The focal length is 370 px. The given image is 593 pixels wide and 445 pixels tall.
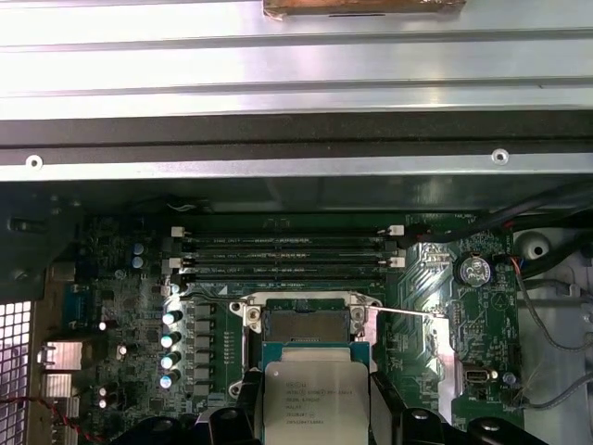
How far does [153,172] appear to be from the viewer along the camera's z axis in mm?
108

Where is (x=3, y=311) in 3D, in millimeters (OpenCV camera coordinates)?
(-161, 47, 198)

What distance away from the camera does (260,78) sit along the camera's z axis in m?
0.292

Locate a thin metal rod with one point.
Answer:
(408, 312)

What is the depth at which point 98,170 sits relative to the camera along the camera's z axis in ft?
0.357

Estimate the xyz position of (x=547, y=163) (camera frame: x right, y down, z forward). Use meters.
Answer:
(0.072, -0.018, 0.105)

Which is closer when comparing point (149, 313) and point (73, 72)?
point (149, 313)

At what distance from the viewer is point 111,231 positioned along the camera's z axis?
259 mm

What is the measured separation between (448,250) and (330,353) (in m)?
0.141

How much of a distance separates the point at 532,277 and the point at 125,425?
0.997ft

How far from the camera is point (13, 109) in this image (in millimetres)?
298

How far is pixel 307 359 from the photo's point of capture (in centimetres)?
14.6

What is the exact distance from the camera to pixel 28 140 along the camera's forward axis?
109mm

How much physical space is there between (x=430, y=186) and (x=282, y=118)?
0.326 feet

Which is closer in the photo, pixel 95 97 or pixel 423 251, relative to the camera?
pixel 423 251

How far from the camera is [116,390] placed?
0.243 metres

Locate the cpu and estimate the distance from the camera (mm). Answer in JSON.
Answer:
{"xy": [315, 394], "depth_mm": 144}

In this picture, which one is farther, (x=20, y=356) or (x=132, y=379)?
(x=132, y=379)
